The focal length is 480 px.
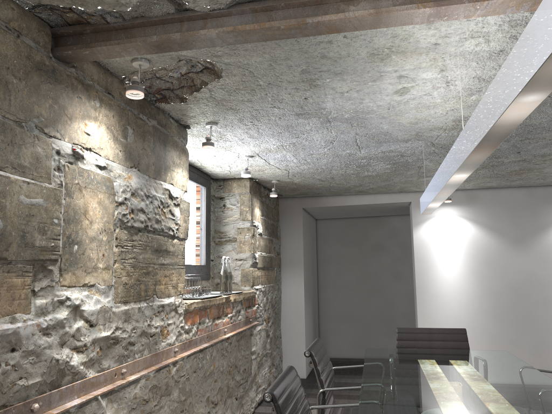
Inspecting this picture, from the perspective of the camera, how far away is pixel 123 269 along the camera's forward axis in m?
2.19

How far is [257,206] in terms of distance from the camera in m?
4.76

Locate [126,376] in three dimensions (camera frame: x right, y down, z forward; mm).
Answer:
(-659, 750, 2114)

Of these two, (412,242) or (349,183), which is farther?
(412,242)

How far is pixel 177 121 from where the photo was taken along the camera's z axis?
9.45 ft

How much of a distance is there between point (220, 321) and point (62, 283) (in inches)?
72.2

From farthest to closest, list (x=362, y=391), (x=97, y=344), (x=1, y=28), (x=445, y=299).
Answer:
(x=445, y=299) > (x=362, y=391) > (x=97, y=344) > (x=1, y=28)

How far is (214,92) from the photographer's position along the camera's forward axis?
95.4 inches

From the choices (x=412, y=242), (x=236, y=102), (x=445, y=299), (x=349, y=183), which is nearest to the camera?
(x=236, y=102)

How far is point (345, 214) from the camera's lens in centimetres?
671

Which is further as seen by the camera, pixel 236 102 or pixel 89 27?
pixel 236 102

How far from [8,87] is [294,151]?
7.62 feet

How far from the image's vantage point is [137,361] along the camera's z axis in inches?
87.0

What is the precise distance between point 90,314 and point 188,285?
1.27 metres

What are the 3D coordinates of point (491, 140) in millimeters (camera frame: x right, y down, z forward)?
(651, -201, 1442)

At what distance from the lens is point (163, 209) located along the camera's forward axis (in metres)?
2.61

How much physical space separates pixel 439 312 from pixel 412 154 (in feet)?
7.78

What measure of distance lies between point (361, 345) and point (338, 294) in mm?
787

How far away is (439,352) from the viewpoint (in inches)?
123

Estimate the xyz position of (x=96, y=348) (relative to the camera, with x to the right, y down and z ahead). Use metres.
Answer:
(-0.73, 0.58, 1.95)

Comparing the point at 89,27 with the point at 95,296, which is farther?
the point at 95,296

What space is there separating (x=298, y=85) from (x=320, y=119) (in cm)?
56

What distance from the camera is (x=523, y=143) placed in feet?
11.5
